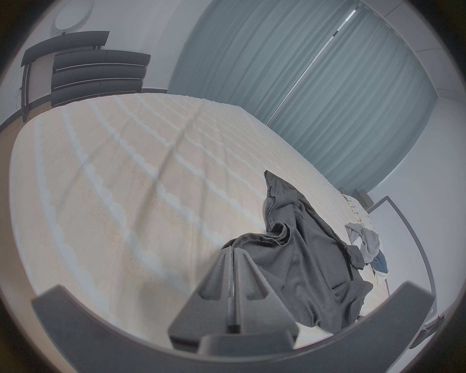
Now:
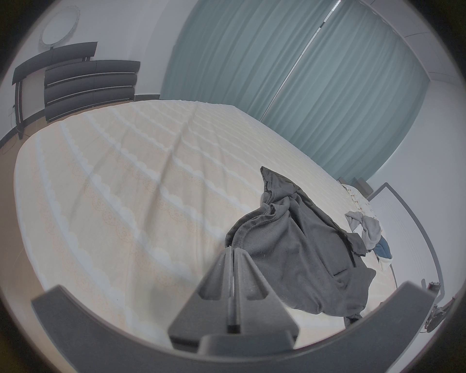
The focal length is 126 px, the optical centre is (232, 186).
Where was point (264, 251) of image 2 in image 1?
[263, 260]
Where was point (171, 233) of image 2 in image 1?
[165, 235]
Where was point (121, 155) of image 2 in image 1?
[119, 146]
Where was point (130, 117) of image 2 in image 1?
[134, 108]
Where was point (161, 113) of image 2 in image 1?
[166, 107]
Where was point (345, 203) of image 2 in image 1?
[345, 214]
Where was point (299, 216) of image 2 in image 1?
[301, 225]
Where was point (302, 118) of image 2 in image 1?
[308, 125]
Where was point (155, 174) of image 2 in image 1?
[153, 169]
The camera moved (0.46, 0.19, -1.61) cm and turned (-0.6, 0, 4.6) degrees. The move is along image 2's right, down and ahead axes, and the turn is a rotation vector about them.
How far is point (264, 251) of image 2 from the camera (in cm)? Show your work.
In image 1: (263, 260)
Lens distortion: too large to triangulate
Estimated depth ~ 16.9 cm
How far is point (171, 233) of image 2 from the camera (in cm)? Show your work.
In image 1: (165, 235)
Lens distortion: too large to triangulate
Estimated depth ~ 14.5 cm
